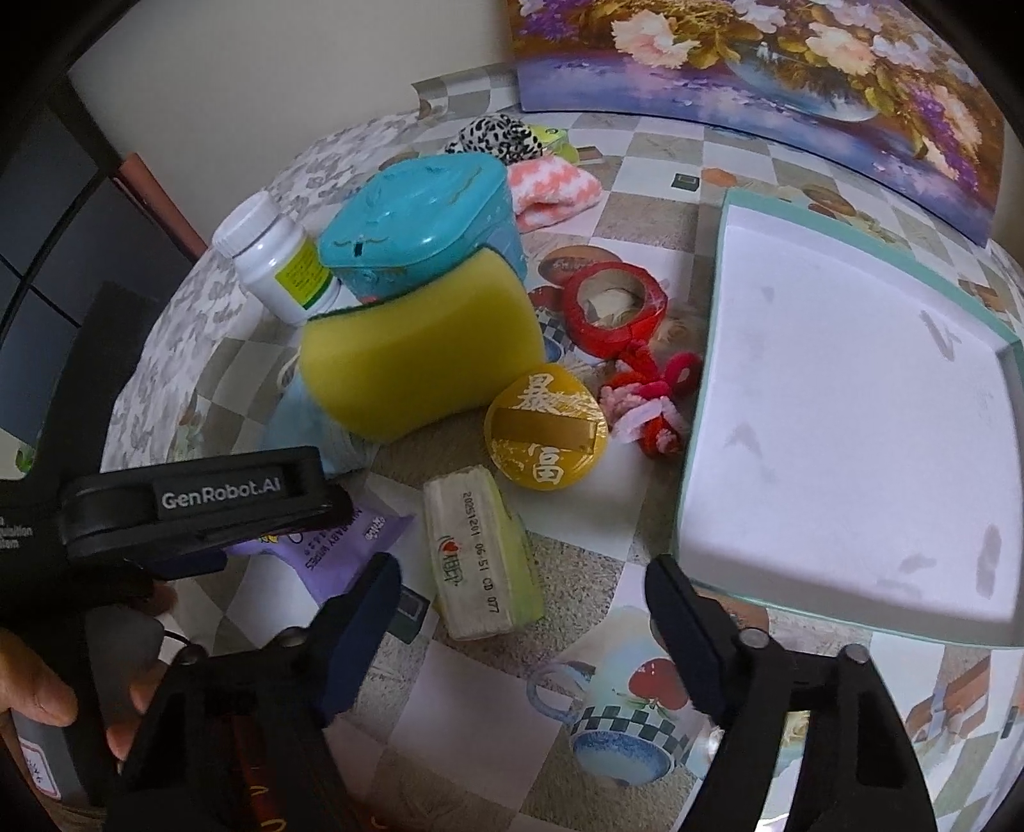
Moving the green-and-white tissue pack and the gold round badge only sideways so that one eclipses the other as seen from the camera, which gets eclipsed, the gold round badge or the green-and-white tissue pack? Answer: the gold round badge
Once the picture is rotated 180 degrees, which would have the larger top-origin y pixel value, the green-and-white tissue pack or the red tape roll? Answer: the red tape roll
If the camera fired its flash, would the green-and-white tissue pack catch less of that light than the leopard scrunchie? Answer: no
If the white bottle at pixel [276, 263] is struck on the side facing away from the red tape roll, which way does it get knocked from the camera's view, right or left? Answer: right
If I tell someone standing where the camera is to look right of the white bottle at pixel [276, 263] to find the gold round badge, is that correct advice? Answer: yes
